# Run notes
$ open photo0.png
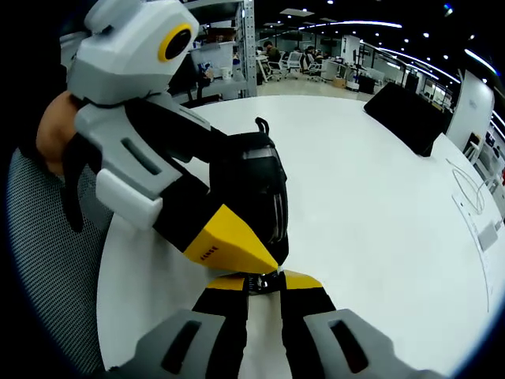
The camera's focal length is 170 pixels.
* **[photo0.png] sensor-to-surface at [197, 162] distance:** 9 inches
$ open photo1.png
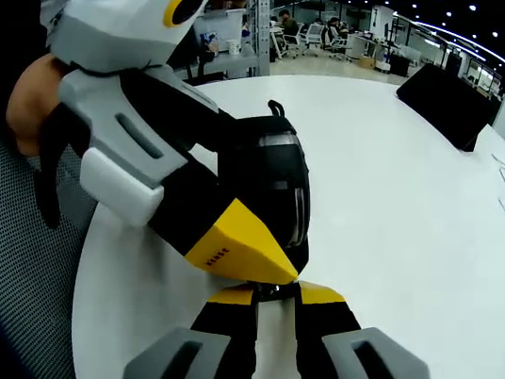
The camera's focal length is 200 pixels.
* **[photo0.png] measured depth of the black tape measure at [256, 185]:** 3 inches
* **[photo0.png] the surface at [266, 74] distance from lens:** 138 inches
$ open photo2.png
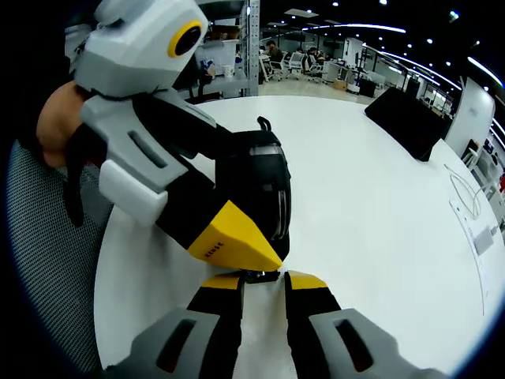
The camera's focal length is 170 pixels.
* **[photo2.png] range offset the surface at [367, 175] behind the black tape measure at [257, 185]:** 5 inches
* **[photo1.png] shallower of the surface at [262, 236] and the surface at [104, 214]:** the surface at [262, 236]
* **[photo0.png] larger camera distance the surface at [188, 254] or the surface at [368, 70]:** the surface at [368, 70]
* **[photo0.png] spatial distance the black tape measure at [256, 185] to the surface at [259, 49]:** 199 inches
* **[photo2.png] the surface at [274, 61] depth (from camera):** 130 inches
